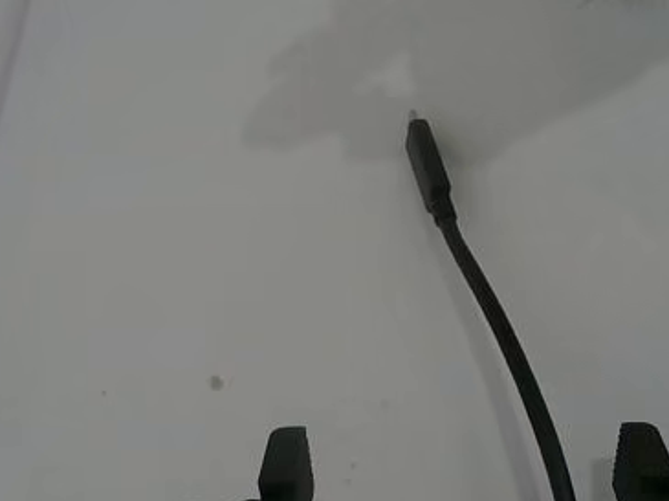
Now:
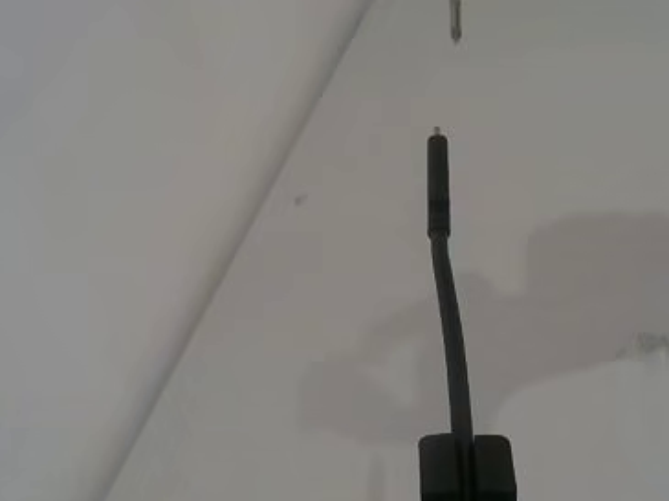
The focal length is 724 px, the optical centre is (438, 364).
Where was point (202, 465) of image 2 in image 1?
[45, 241]
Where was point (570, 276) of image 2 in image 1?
out of view
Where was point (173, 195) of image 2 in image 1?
out of view
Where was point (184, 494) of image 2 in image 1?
[29, 282]
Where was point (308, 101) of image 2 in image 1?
out of view
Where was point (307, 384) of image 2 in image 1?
[158, 110]
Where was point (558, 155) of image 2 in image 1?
out of view
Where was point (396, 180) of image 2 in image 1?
out of view
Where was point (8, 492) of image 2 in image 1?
out of view
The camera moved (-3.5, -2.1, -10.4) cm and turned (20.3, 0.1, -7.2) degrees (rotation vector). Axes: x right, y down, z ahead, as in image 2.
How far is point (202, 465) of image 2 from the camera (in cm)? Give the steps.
Same point in image 1: (45, 241)
Lens distortion: small
Corrected for the turn = (45, 241) rotated by (-20.3, -0.1, 7.2) degrees = (49, 451)
Shift in x = 49 - 202 = -153 px
Pixels from centre = 49 - 438 = -389 px
Depth = (focal length × move right - pixels from centre × move ahead) / shift = (724 × (-3.5) - (-389) × (-10.4)) / (-153) = (-2534 - 4045.6) / (-153) = -6579.6 / (-153) = 43.0 cm
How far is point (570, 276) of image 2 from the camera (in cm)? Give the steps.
Same point in image 1: out of view, so can't triangulate
Estimated depth ≈ 42.1 cm
